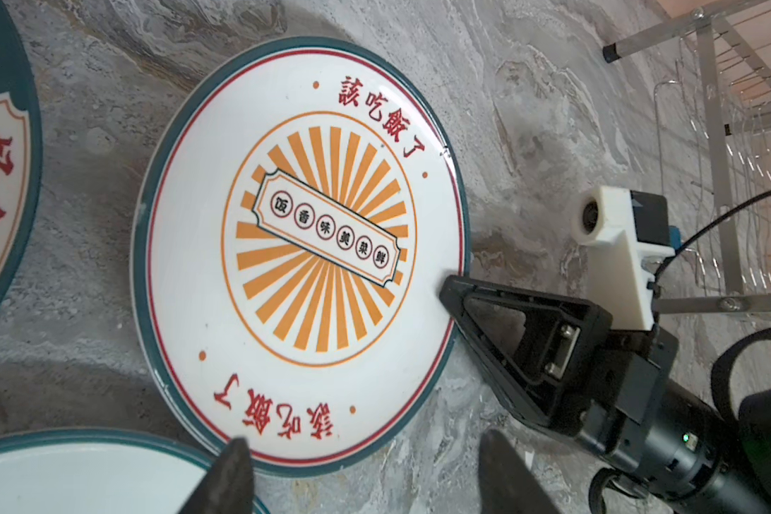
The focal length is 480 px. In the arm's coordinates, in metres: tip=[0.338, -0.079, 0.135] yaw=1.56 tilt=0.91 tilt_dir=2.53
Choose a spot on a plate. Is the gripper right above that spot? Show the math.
Plate: at (301, 218)
Where the gripper would land: (190, 396)
Offset right in the picture ≈ 0.050 m
Offset up in the picture ≈ 0.070 m
Picture right, in the arm's axes = (cos(yaw), sin(yaw)) = (cos(1.56), sin(1.56)) = (0.011, 1.000)
Picture up, in the arm's axes = (-sin(yaw), cos(yaw)) = (-1.000, 0.011)
Move = offset right × picture right + offset up × picture up = 0.050 × (0.011, 1.000) + 0.070 × (-1.000, 0.011) = (-0.069, 0.051) m
Target = tip + move = (0.338, -0.079) + (-0.069, 0.051) = (0.269, -0.028) m
Length of the move = √((-0.069)² + 0.051²) = 0.086 m
Lined up (within 0.02 m)? 0.086 ≥ 0.02, so no
